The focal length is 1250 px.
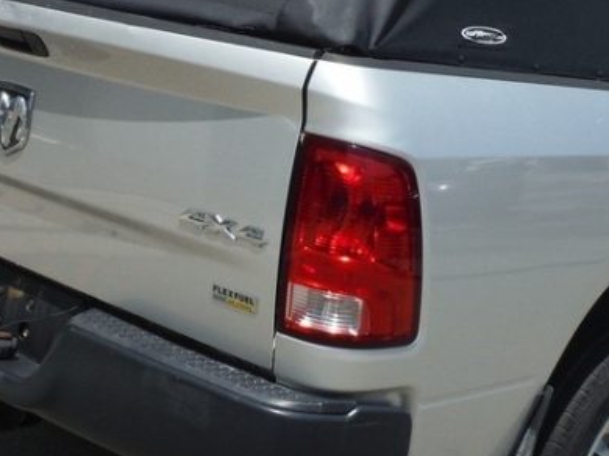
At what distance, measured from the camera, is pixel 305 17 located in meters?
2.70

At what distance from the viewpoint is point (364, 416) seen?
8.67 ft

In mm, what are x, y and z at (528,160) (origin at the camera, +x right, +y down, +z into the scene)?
(512, -155, 2835)

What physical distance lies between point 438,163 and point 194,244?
57cm

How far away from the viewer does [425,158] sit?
2.59 m

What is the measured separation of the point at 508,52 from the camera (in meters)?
2.98

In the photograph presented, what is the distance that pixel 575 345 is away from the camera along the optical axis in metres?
3.33

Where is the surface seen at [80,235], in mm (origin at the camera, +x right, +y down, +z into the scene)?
(-536, 15, 3044)

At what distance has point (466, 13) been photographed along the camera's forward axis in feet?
9.46

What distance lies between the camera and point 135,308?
2.96 m

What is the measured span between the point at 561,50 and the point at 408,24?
0.60 metres

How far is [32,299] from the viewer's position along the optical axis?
3228 mm

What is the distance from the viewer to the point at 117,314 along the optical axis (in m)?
3.02

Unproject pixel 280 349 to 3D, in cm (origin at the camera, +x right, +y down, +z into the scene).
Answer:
(-5, 25, 267)

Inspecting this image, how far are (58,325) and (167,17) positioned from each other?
794mm

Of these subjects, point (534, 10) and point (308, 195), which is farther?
point (534, 10)

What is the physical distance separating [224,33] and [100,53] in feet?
1.06

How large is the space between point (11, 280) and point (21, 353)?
221 mm

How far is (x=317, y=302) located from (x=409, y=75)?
1.70ft

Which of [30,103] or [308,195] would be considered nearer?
[308,195]

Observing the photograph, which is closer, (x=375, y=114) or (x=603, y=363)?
(x=375, y=114)
